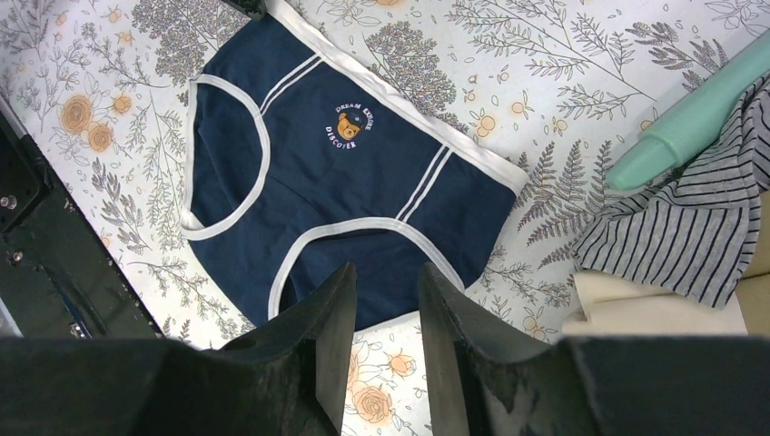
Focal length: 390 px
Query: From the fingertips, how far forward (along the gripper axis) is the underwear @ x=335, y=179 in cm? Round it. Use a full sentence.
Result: Depth-wise, along the approach, the underwear @ x=335, y=179 lies in front of the fingers by 15 centimeters.
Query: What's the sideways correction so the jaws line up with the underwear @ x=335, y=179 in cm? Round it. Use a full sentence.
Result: In the left-right direction, the underwear @ x=335, y=179 is displaced from the claw by 4 centimeters left.
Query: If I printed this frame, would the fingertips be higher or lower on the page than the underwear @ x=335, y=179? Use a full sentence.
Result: In the frame, the fingertips appear lower than the underwear @ x=335, y=179.
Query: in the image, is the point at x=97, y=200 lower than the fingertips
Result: No.
